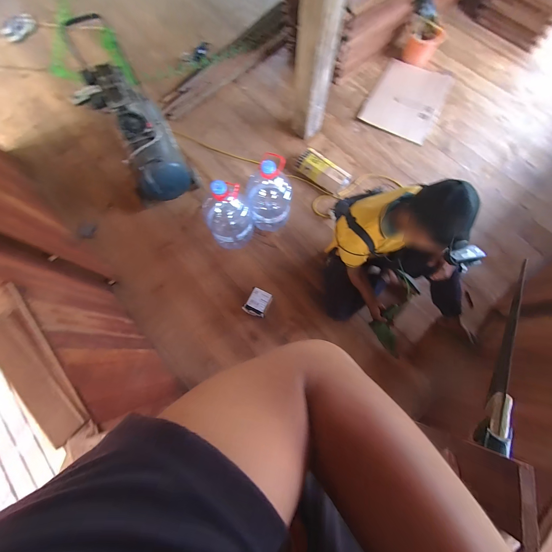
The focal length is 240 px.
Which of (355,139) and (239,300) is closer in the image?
(239,300)

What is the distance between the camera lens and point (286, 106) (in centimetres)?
187.2

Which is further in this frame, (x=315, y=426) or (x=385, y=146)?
(x=385, y=146)

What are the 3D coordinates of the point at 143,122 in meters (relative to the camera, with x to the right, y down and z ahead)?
(-0.693, -0.802, 1.245)

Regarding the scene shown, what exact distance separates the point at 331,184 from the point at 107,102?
4.164ft

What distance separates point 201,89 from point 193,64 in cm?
32.2

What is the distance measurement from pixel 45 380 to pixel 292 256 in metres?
1.171

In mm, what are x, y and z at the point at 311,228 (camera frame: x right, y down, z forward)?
(230, -303, 1535)

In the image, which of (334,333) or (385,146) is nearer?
(334,333)

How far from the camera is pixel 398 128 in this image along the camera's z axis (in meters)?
1.783

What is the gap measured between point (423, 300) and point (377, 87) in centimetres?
185.4

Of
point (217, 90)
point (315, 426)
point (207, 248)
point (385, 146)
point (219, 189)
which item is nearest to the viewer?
point (315, 426)

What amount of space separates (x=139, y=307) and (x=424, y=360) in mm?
1648

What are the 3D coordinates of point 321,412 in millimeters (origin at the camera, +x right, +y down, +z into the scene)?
(30, 90, 158)

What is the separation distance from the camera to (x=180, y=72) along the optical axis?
1.992 m

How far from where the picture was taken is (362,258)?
112.3 centimetres

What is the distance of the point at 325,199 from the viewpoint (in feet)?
5.148

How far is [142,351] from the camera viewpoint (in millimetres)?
1100

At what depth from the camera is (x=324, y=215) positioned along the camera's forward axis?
5.017 ft

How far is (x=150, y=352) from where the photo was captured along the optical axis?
1149 millimetres

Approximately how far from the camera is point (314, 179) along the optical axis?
5.413 feet

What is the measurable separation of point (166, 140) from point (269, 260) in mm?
931

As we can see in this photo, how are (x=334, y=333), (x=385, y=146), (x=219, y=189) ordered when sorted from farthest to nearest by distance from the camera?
1. (x=385, y=146)
2. (x=334, y=333)
3. (x=219, y=189)
